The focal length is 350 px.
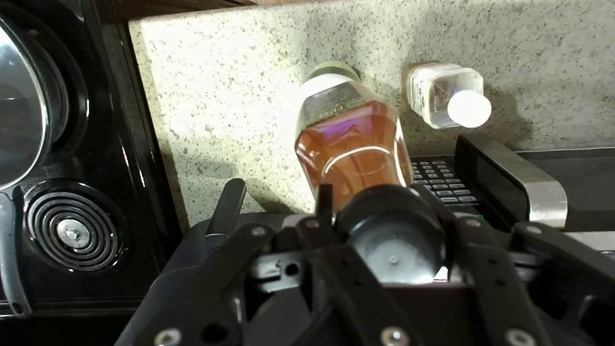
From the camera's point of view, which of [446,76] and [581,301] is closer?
[581,301]

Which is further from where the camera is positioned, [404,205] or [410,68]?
[410,68]

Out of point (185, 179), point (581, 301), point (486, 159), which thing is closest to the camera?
point (581, 301)

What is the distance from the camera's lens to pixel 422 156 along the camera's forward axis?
0.507 m

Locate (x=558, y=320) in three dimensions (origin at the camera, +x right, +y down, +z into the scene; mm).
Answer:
(78, 46, 111)

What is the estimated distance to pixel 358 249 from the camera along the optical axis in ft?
0.427

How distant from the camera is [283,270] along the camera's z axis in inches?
4.61

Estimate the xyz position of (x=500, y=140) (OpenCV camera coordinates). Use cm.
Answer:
(29.5, -5.2, 54.4)

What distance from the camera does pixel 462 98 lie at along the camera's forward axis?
0.327 meters

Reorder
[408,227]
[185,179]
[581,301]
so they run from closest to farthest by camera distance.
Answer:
[581,301], [408,227], [185,179]

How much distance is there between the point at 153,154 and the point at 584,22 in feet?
2.150

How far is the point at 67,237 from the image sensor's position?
579mm

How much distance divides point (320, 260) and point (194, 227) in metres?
0.536

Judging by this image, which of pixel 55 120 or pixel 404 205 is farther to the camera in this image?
pixel 55 120

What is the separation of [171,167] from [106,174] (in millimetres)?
94

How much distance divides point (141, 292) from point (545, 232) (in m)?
0.657

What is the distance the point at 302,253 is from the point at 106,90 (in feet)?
1.625

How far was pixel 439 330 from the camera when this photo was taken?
8.2cm

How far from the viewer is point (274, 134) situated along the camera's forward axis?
1.838 ft

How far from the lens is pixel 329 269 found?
0.312 ft

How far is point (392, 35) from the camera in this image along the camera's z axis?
49.7 centimetres

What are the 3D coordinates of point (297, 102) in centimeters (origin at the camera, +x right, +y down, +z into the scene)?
(-1.9, -11.0, 53.9)

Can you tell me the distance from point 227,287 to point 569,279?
99 millimetres
